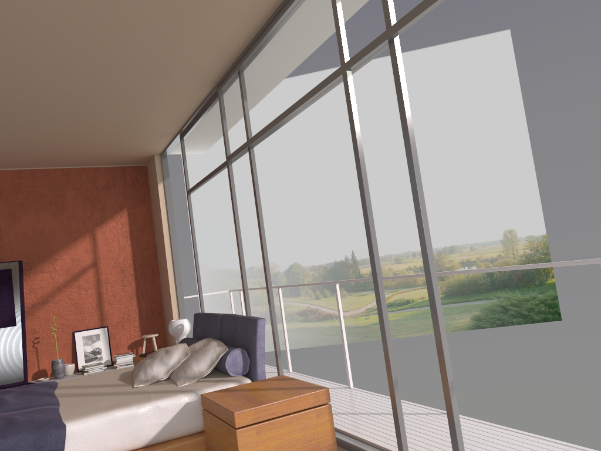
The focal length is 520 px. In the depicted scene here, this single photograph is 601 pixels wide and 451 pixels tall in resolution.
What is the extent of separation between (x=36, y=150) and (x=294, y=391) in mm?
5169

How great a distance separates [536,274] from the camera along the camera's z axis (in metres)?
22.0

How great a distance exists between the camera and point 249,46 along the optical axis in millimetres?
4352

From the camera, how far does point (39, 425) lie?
290cm

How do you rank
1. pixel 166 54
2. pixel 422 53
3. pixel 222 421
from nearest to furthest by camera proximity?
1. pixel 222 421
2. pixel 166 54
3. pixel 422 53

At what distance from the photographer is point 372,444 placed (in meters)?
3.35

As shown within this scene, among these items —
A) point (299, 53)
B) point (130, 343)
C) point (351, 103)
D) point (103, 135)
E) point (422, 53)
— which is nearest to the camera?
point (351, 103)

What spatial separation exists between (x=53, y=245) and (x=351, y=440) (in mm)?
5483

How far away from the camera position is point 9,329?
257 inches

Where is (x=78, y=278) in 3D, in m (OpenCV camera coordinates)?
(-3.14, 0.75, 7.35)

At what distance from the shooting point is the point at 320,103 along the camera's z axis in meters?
24.5

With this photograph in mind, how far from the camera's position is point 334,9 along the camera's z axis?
3.17m

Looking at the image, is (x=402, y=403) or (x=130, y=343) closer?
(x=402, y=403)

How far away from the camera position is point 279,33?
13.9 ft

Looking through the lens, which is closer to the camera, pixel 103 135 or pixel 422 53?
pixel 103 135

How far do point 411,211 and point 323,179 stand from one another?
14.0 feet

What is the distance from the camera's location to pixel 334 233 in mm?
23978

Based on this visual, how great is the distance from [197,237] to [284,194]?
15.8ft

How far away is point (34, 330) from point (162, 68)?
14.5 feet

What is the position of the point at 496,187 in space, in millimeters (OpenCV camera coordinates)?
(8466, -1663, 22512)

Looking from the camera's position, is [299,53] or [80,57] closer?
[80,57]

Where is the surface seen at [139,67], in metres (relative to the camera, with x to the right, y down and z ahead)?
(-1.39, -1.37, 4.51)

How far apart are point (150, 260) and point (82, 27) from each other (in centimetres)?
460
